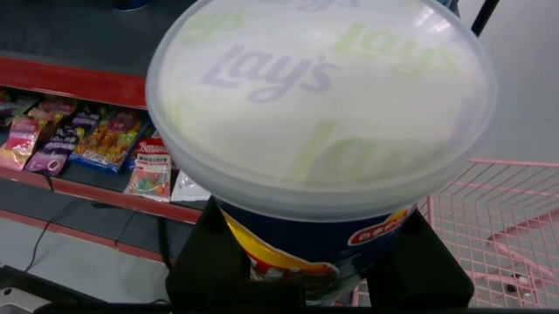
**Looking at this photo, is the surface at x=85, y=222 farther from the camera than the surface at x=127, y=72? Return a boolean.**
True

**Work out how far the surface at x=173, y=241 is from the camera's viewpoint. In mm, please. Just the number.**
1075

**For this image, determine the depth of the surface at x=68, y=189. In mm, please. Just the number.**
786

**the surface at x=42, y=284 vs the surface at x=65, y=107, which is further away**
surface at x=65, y=107

